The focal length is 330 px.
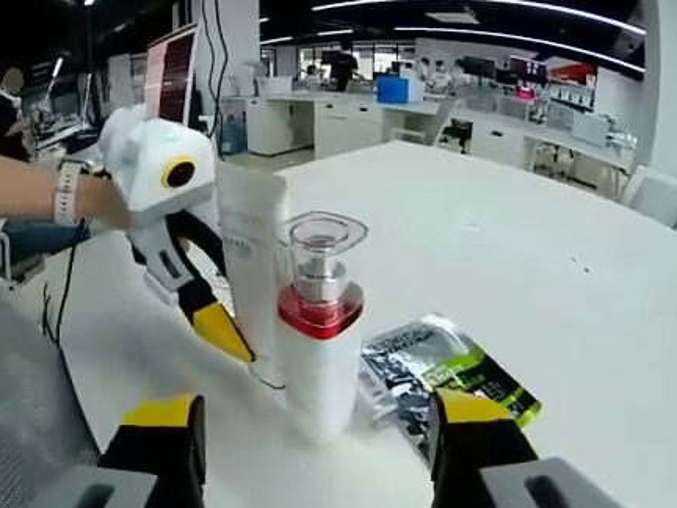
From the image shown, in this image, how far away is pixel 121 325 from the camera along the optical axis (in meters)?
0.31

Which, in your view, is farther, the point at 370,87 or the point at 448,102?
the point at 370,87

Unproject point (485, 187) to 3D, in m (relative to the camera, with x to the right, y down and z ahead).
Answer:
(0.361, -0.161, 0.743)

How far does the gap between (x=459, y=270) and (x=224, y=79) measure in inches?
170.52

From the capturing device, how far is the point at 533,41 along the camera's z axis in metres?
3.95

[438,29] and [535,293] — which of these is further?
[438,29]

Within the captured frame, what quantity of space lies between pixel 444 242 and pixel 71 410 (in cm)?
52.4

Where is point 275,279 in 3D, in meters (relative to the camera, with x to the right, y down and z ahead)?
(-0.034, 0.014, 0.175)

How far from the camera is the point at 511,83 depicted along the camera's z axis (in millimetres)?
3794

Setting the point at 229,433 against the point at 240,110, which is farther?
the point at 240,110

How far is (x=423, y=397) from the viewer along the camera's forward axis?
0.25m

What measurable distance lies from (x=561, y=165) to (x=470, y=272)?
4.38 metres

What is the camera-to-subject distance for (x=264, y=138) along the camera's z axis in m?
3.54

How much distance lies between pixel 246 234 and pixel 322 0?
570.8cm

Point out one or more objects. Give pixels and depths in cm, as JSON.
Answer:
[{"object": "pump bottle", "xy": [323, 328], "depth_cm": 15.5}]

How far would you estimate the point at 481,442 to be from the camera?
74 mm

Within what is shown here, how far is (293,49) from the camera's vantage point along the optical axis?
4968mm

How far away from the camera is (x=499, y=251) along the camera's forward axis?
1.540 feet
